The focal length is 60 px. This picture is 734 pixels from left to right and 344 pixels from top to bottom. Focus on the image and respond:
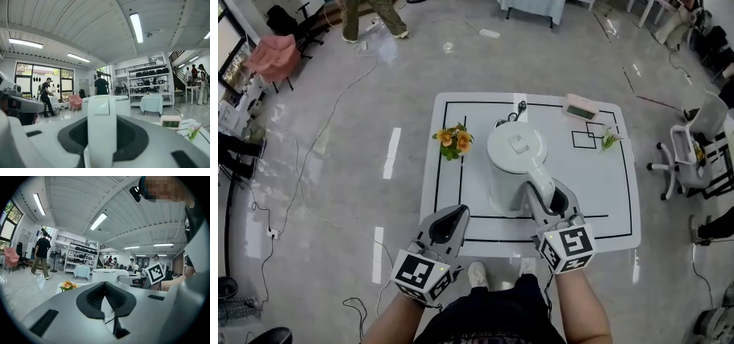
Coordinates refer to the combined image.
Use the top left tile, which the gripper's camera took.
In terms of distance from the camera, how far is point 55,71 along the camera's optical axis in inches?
129.40

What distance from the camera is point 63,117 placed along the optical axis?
217.7 cm

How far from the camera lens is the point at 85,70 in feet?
15.73

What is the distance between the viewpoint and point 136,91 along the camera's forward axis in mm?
3633

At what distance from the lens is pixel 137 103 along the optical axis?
2915 millimetres

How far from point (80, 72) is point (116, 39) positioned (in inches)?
133.71

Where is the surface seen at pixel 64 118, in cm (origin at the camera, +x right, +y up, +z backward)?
(-167.6, -142.6, -217.0)

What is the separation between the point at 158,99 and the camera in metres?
1.49

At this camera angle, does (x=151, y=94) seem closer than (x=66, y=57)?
Yes

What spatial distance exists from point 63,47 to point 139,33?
2.78 m

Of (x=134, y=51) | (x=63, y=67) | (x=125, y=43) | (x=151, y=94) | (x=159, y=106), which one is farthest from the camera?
(x=63, y=67)

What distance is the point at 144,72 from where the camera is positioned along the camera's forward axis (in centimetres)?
251.1

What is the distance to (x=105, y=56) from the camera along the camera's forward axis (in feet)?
11.01

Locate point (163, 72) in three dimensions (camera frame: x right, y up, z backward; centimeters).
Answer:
(240.7, 50.2, -203.2)

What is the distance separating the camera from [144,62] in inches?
266.23

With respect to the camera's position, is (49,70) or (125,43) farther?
(49,70)

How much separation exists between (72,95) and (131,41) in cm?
403.3

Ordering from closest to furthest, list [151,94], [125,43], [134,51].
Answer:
[151,94], [125,43], [134,51]

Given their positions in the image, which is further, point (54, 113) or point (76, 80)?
point (76, 80)

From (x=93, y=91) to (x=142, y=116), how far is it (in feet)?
13.19

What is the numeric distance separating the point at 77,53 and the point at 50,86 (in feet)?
8.19

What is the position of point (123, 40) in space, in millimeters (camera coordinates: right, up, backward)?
(721, 1691, -2114)

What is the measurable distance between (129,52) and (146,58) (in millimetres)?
5466
